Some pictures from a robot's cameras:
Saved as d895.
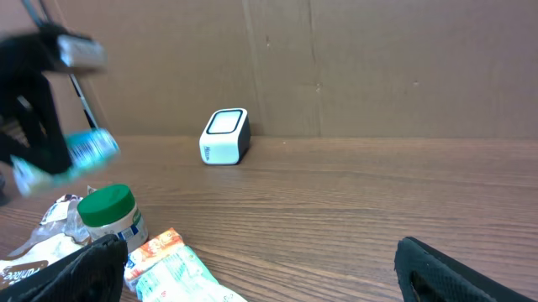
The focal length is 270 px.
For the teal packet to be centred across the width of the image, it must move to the right.
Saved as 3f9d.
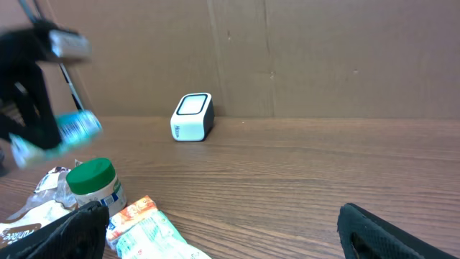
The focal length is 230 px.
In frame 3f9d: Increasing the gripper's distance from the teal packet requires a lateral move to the right.
